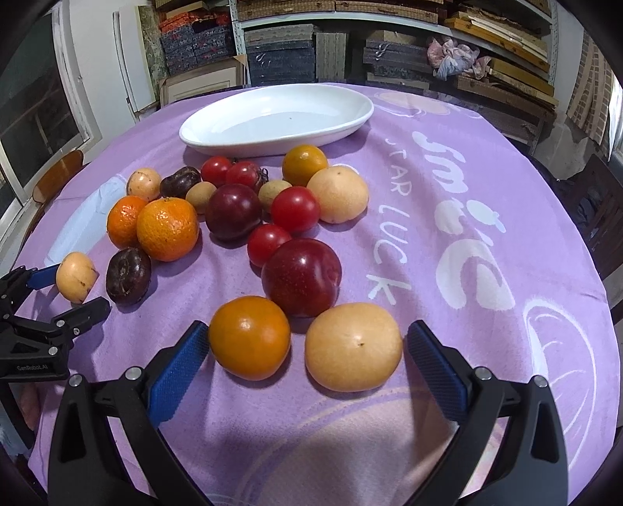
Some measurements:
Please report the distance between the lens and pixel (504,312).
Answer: 10.6 centimeters
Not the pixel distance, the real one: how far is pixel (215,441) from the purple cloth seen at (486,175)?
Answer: 34.5 centimeters
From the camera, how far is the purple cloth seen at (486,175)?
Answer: 21.4 centimeters
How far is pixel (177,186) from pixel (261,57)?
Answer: 138.0 centimeters
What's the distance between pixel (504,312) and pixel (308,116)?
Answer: 32.7 centimeters
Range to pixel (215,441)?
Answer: 8.7 centimeters
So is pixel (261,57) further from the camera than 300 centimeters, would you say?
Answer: no
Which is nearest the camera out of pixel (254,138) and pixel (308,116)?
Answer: pixel (254,138)
